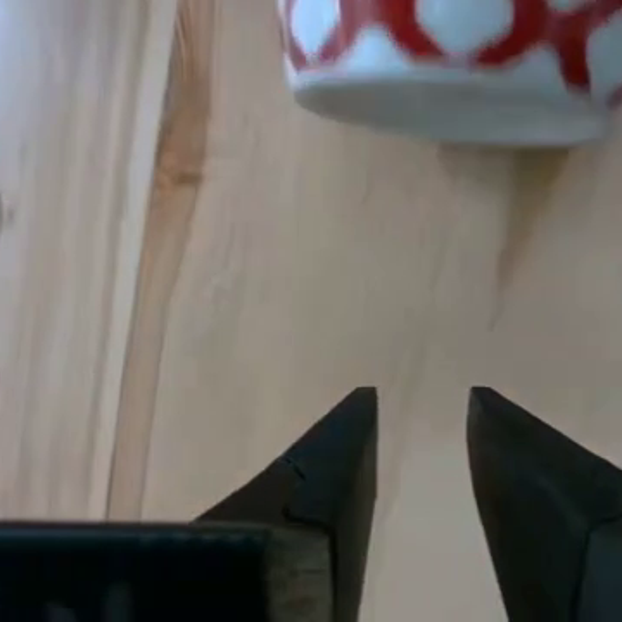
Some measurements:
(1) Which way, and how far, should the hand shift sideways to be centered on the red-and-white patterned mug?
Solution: 0.8 cm right
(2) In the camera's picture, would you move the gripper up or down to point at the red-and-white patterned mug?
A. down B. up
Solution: B. up
